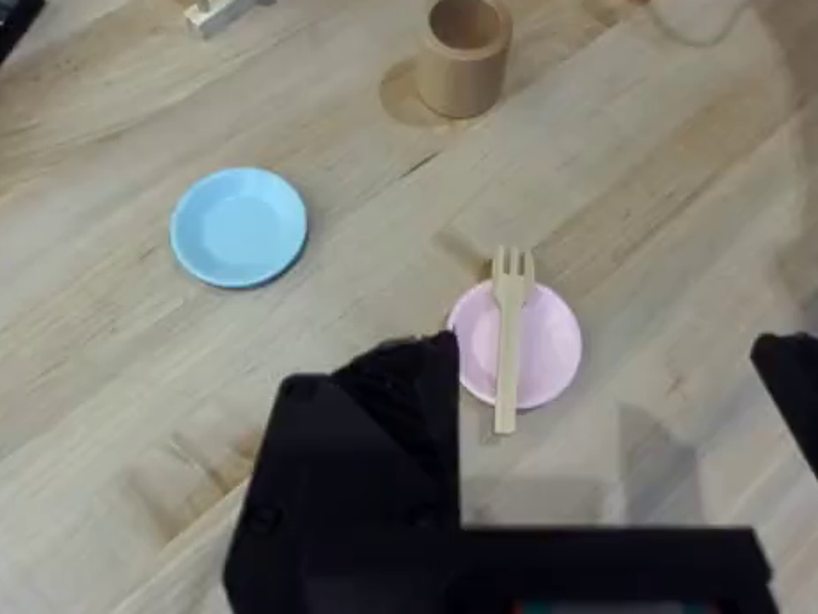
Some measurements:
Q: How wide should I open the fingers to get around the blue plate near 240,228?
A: 80 mm
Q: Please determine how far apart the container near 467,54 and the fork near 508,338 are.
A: 171 mm
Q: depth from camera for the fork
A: 374 mm
